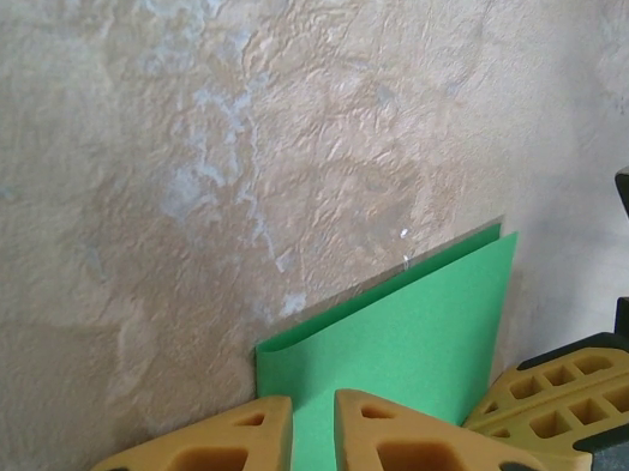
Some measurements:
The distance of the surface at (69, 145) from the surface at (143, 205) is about 1.3cm.
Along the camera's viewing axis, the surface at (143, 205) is 6.5cm out.
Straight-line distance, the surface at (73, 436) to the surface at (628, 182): 17.2cm.
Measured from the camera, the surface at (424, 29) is 10.2cm away.
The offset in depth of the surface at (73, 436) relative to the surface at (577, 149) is -12.0cm.
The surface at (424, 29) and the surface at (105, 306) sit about 8.5cm from each other.
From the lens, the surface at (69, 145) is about 5.7cm away.
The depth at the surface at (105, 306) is 6.4cm.
